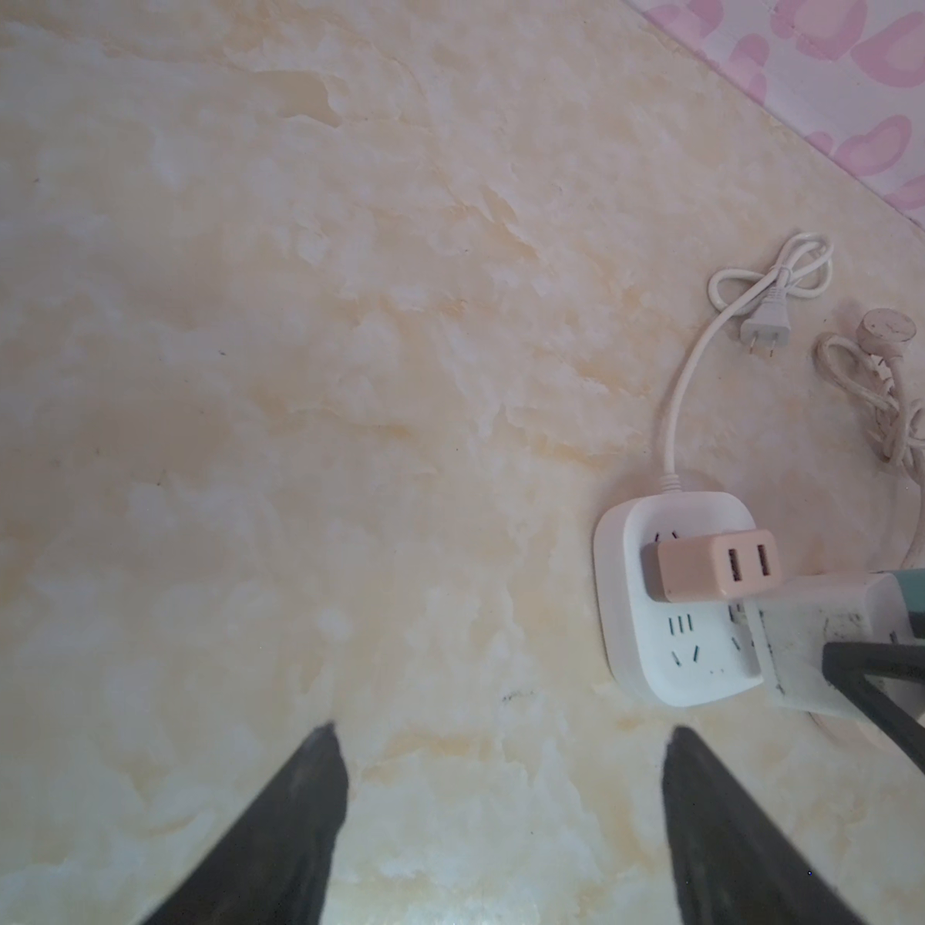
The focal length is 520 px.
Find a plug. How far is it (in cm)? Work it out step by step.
Pixel: (721, 566)
Opposite edges: (644, 575), (777, 561)
Apparent size = sqrt((777 - 644)^2 + (575 - 561)^2) = 134 px
Real size: about 5.8 cm
Depth = focal length * real size / apparent size = 520 * 5.8 / 134 = 22.5 cm
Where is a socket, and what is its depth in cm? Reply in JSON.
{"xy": [681, 650], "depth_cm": 25.4}
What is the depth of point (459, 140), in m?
0.30
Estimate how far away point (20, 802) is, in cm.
16.8
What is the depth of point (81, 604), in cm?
18.6
